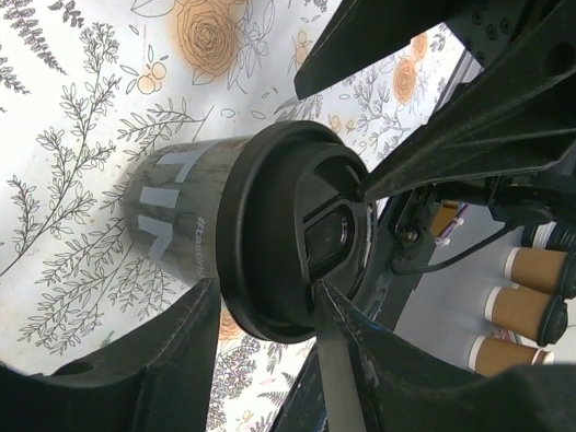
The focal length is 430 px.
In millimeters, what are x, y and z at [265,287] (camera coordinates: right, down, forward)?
(-8, 25, 148)

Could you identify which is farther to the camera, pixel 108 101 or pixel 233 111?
pixel 233 111

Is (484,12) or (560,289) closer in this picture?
(484,12)

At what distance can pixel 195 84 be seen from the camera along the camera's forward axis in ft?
0.776

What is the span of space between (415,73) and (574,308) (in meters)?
2.120

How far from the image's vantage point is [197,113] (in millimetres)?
241

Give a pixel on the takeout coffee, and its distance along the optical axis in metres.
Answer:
(256, 234), 0.147 metres

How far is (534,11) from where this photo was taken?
6.39 inches

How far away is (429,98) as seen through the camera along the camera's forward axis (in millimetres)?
441

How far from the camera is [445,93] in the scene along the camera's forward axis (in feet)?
1.527

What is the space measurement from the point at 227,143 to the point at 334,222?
5.5 cm

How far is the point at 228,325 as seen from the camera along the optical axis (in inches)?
11.33

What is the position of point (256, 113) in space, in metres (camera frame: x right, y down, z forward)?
(-0.020, -0.065, 0.274)

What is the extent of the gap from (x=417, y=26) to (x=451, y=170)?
7.2 cm

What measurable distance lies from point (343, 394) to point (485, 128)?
117 mm

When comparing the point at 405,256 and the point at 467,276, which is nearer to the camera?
the point at 405,256

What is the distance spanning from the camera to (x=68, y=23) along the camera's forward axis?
0.605ft

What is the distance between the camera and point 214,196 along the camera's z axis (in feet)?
0.525
